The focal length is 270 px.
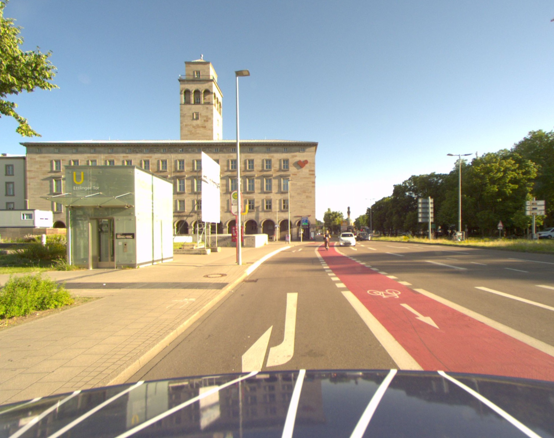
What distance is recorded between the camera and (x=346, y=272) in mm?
10582

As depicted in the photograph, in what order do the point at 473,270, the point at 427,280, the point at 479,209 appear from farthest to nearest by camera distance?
the point at 479,209 → the point at 473,270 → the point at 427,280

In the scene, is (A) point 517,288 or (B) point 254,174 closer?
(A) point 517,288

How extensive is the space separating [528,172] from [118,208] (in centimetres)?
7235

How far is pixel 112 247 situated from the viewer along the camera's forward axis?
11650 millimetres

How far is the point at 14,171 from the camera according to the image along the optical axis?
6468 centimetres

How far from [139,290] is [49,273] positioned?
611 cm

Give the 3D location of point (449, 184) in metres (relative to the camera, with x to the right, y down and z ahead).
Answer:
(44.85, -8.96, 66.22)

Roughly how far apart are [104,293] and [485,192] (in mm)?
58308

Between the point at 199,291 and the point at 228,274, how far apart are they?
8.83ft

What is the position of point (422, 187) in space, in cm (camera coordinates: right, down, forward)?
(4054, -869, 7159)

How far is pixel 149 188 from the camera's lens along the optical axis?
42.5 feet

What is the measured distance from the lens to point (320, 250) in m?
23.4

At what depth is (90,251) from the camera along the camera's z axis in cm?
1194

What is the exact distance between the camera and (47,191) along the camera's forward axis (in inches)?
2371

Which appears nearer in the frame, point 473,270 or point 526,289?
point 526,289

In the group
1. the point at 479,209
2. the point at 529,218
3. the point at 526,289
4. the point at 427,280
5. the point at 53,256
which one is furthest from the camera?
the point at 479,209

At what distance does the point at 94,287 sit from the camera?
8.42 meters

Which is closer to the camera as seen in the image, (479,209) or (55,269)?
(55,269)

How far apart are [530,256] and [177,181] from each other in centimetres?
5696

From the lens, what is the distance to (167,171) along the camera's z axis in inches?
2296

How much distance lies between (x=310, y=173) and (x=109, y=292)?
168 ft

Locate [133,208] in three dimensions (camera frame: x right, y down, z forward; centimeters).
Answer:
(-578, -41, 1171)
